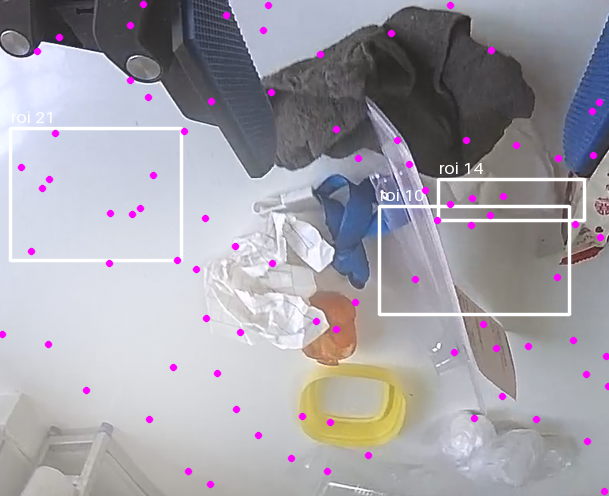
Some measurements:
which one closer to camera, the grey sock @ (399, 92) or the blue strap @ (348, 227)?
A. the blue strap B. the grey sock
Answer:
B
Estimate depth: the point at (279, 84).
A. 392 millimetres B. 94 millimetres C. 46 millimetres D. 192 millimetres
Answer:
D
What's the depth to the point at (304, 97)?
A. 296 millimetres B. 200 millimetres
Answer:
B
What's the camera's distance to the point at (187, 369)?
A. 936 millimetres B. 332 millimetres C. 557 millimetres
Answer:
B
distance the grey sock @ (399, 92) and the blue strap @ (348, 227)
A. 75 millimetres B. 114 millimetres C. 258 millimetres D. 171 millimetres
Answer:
A
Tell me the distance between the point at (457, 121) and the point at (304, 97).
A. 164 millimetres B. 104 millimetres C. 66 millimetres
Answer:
C
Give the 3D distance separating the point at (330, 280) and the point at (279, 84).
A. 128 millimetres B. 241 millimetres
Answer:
A
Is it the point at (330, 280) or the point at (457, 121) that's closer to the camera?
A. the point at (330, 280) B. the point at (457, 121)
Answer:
B
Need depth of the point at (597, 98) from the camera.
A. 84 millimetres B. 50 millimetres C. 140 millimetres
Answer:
A
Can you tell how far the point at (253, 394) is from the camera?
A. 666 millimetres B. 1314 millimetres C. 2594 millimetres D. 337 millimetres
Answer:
D
